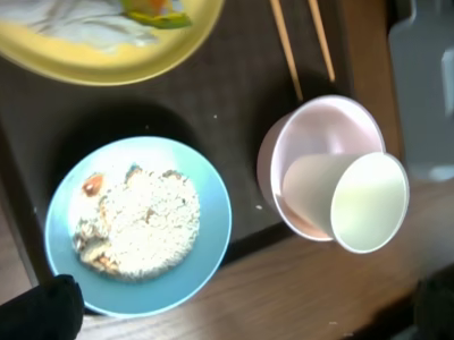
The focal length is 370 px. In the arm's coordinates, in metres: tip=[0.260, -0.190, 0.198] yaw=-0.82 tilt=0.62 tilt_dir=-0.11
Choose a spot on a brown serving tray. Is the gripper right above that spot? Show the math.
Brown serving tray: at (211, 104)
Where the gripper would land: (119, 195)
Offset right in the picture ≈ 0.075 m
Offset up in the picture ≈ 0.070 m
Picture right, in the arm's axes = (cos(yaw), sin(yaw)) = (cos(-0.82), sin(-0.82)) = (0.682, -0.731)
Picture up, in the arm's axes = (-sin(yaw), cos(yaw)) = (0.731, 0.682)
Move = offset right × picture right + offset up × picture up = 0.075 × (0.682, -0.731) + 0.070 × (0.731, 0.682) = (0.102, -0.007) m
Goal = tip + move = (0.260, -0.190) + (0.102, -0.007) = (0.362, -0.197) m
Length of the move = √(0.102² + (-0.007)²) = 0.102 m
Lined up (within 0.02 m)? 0.102 ≥ 0.02, so no
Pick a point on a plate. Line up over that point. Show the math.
Plate: at (59, 59)
Where the gripper would land: (119, 195)
Offset right in the picture ≈ -0.037 m
Offset up in the picture ≈ 0.094 m
Picture right, in the arm's axes = (cos(yaw), sin(yaw)) = (cos(-0.82), sin(-0.82)) = (0.682, -0.731)
Picture up, in the arm's axes = (-sin(yaw), cos(yaw)) = (0.731, 0.682)
Move = offset right × picture right + offset up × picture up = -0.037 × (0.682, -0.731) + 0.094 × (0.731, 0.682) = (0.043, 0.091) m
Goal = tip + move = (0.260, -0.190) + (0.043, 0.091) = (0.303, -0.099) m
Length of the move = √(0.043² + 0.091²) = 0.101 m
Already lined up (within 0.02 m)? 0.101 ≥ 0.02, so no
